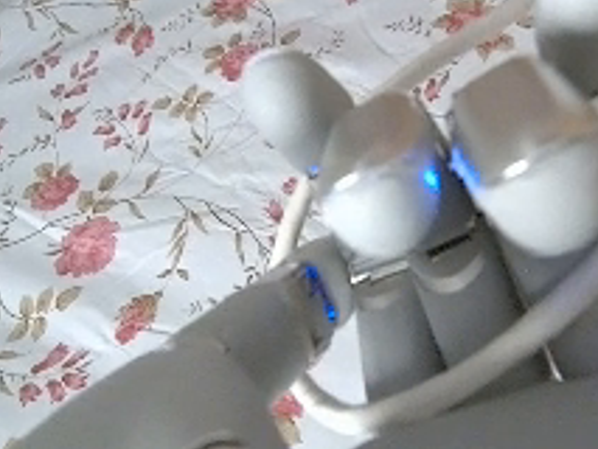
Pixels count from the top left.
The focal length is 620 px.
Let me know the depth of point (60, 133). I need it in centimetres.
71.4
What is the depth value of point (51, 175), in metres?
0.685
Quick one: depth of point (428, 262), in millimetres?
104
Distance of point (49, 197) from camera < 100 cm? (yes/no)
Yes.
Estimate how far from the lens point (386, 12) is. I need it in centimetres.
64.3
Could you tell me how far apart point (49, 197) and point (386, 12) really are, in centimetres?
38.3
